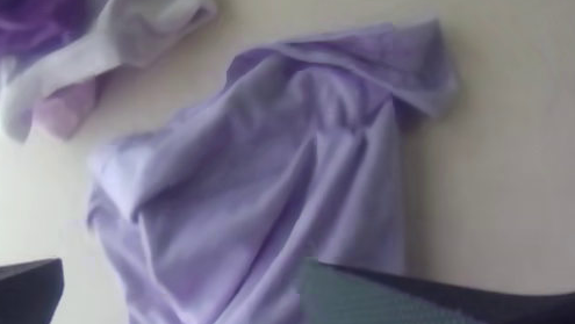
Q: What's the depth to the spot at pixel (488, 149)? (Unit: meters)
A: 0.238 m
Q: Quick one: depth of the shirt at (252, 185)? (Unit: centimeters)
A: 21.6 cm
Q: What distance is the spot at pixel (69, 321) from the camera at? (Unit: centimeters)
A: 27.3 cm
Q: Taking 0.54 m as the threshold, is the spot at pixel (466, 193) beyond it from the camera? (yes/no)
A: no
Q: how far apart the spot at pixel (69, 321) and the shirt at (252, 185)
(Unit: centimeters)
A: 20.3 cm
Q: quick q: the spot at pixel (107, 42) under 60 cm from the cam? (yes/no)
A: yes
